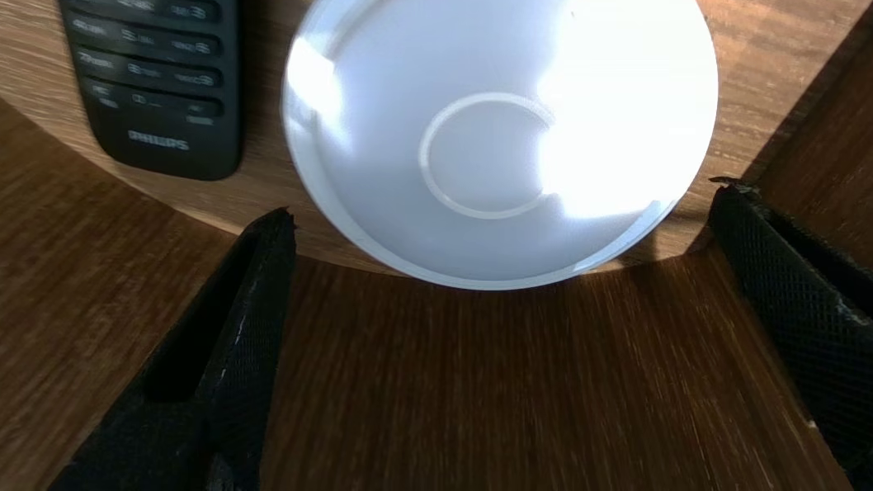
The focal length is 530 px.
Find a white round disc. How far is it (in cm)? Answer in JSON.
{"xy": [497, 86], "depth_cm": 9.2}
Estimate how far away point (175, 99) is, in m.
0.144
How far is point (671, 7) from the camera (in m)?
0.086
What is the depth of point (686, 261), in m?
0.177
